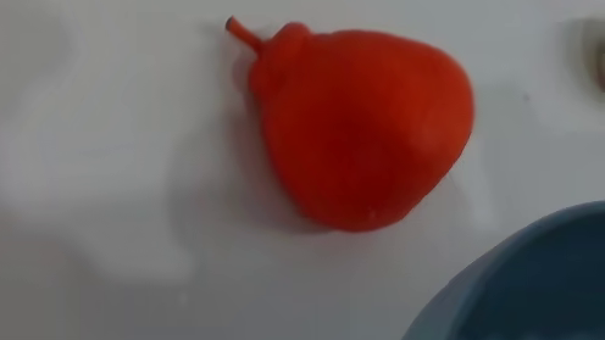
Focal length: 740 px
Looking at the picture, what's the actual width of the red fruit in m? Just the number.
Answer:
0.077
